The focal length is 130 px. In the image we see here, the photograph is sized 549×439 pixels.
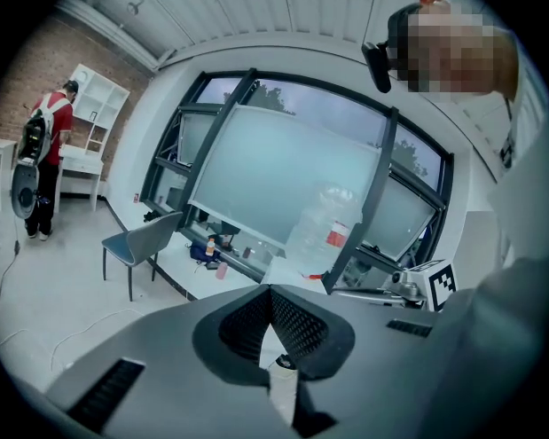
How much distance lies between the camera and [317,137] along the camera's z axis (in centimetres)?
90.5

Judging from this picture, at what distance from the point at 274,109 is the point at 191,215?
127.0 centimetres

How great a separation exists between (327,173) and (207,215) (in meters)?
1.137

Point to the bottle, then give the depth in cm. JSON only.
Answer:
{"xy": [324, 224], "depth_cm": 50.0}

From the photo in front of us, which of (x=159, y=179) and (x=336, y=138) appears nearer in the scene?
(x=336, y=138)

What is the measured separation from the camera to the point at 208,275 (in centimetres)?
87.0

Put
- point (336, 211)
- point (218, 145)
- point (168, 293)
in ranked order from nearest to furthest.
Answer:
point (336, 211) → point (168, 293) → point (218, 145)

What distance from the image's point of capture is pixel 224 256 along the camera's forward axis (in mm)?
1088

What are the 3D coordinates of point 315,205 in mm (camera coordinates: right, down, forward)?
(163, -57, 520)

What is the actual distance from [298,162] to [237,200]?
0.573 metres

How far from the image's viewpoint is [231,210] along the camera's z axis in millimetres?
1093

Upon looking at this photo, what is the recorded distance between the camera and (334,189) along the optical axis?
0.491 meters

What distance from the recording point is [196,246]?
0.966 metres

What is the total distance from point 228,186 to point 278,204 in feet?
1.473

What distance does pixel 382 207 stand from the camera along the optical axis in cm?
91.6

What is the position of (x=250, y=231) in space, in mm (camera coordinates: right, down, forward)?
(-195, 94, 1074)

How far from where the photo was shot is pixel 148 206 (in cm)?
118.8

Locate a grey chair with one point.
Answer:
(140, 239)

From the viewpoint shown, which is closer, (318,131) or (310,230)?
(310,230)
